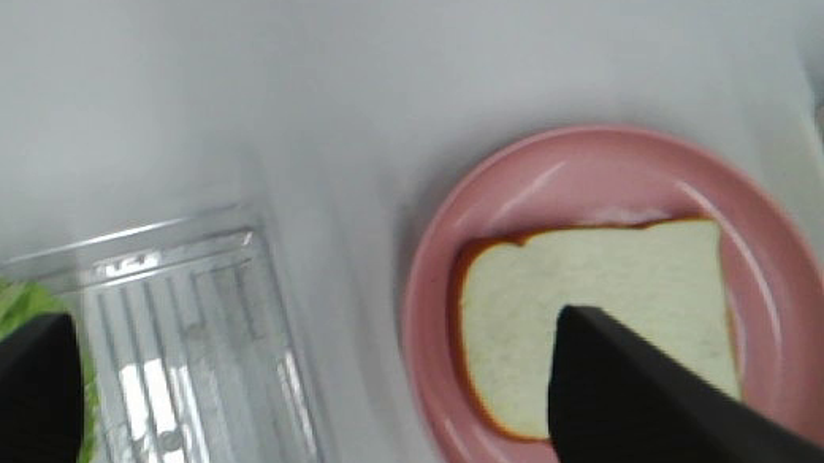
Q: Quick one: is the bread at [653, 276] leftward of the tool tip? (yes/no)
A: No
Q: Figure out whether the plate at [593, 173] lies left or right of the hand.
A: Compared with the jaws, the plate at [593, 173] is off to the right.
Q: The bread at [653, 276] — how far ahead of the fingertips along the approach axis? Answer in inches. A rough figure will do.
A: In the pointing direction, the distance still to close between the jaws and the bread at [653, 276] is 9 inches.
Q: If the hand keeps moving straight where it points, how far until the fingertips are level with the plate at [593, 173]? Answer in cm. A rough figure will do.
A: The forward offset of the plate at [593, 173] from the gripper's fingertips along the gripper's axis is 26 centimetres.
